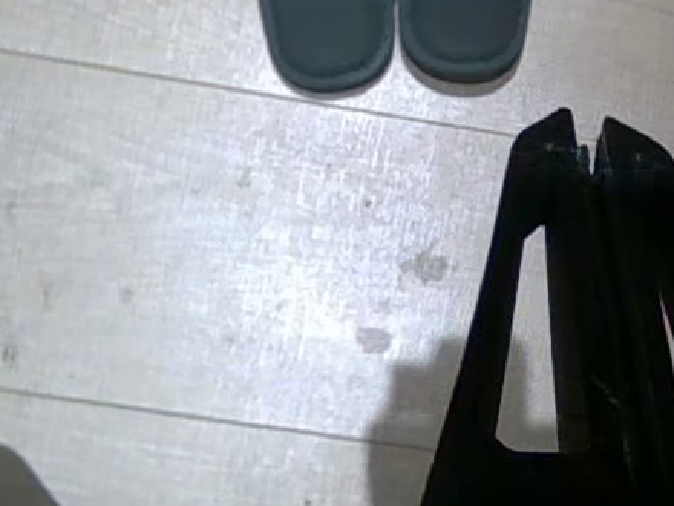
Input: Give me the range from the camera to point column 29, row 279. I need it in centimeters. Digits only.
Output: 62.4
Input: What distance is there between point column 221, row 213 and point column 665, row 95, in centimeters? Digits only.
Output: 29.0
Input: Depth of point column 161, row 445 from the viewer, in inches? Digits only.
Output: 24.1
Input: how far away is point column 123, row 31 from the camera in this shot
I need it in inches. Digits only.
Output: 24.9
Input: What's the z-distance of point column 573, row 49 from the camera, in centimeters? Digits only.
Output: 61.9
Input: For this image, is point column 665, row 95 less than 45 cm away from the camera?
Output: No
